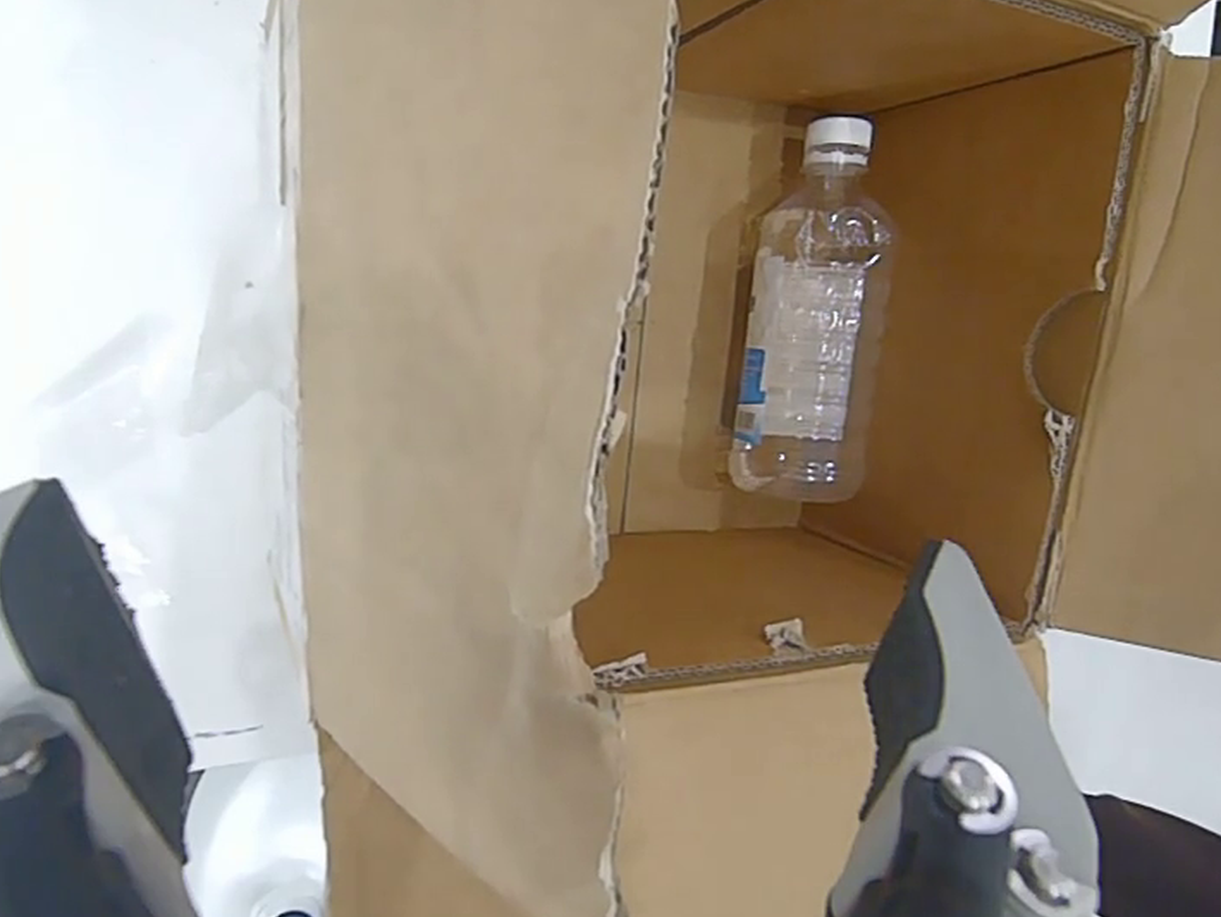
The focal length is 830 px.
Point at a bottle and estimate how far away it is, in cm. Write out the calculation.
Pixel: (810, 313)
Edge pixels: (785, 502), (839, 115)
Apparent size = √((839 − 785)² + (502 − 115)²) = 391 px
Actual size ≈ 18.8 cm
Depth = focal length × actual size ÷ apparent size = 830 × 18.8 ÷ 391 = 39.9 cm
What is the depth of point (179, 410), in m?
0.36
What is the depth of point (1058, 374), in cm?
33.4
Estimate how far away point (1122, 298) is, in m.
0.31
